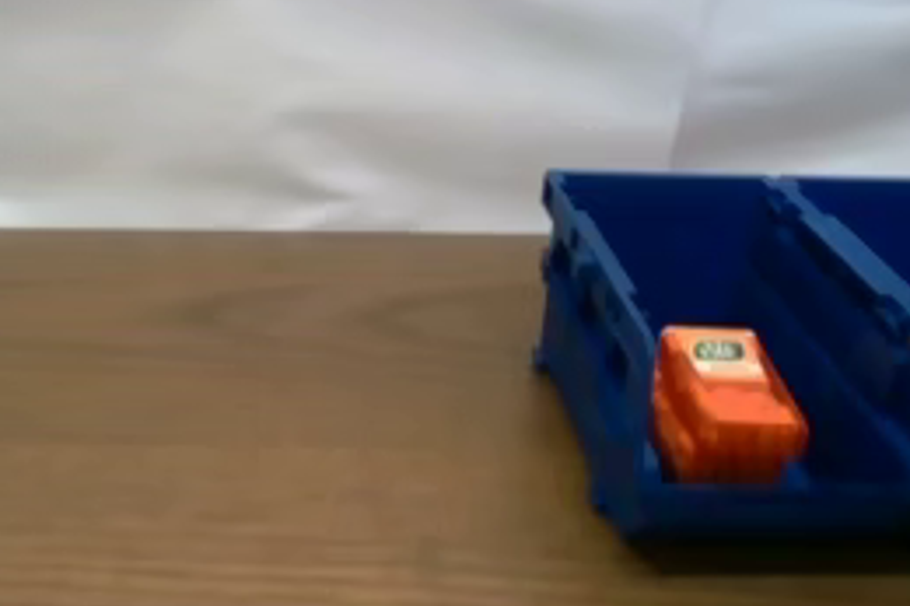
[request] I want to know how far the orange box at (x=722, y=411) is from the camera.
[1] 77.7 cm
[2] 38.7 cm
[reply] 2
